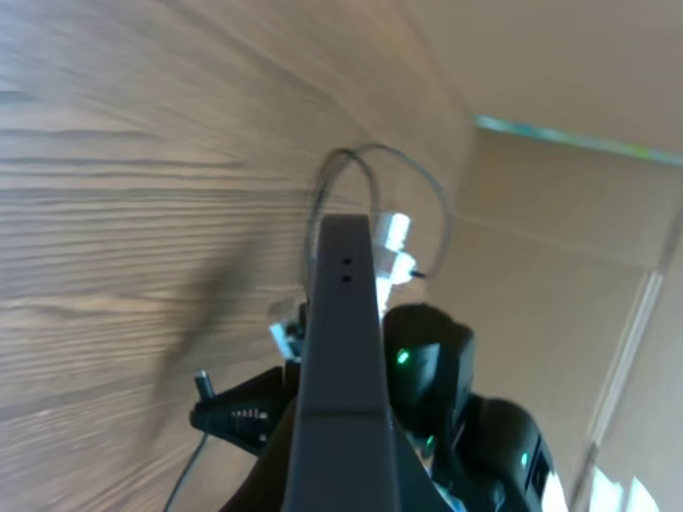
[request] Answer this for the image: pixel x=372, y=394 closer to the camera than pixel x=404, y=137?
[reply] Yes.
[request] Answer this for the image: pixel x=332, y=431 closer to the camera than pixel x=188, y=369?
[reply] Yes.
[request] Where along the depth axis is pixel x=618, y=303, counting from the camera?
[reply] 931 mm.
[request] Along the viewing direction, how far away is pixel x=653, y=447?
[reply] 898 mm.
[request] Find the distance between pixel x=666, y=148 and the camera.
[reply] 830 mm.
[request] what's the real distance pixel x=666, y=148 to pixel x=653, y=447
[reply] 582 mm.
